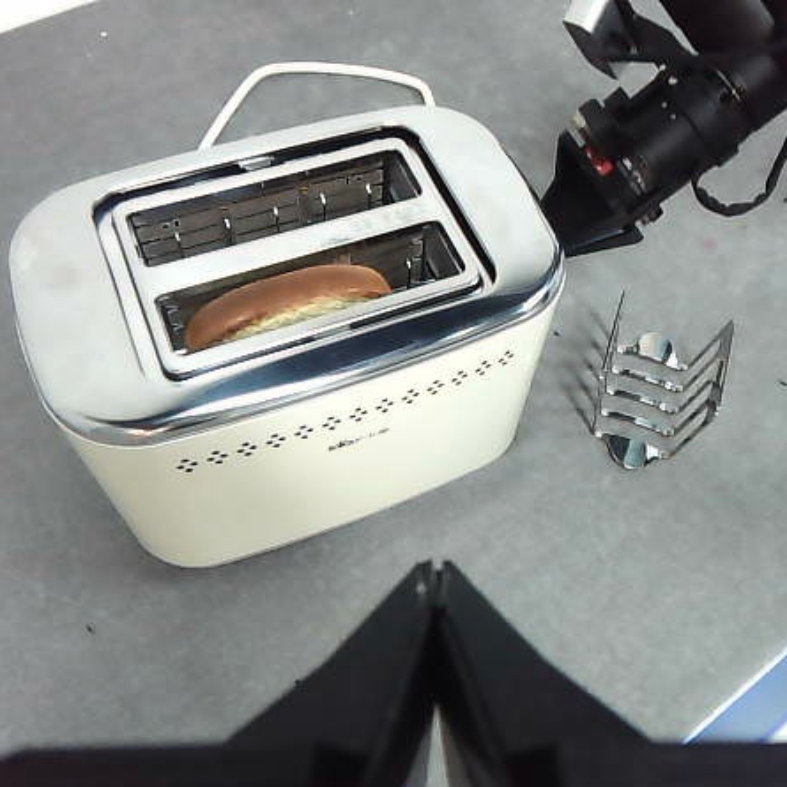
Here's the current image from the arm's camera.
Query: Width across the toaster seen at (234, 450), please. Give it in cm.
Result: 24.6 centimetres
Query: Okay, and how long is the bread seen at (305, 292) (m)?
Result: 0.090 metres
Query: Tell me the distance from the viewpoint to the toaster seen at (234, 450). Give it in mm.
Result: 355 millimetres
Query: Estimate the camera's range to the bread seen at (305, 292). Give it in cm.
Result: 35.4 centimetres
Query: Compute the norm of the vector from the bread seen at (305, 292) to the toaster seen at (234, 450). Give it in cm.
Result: 7.6 centimetres
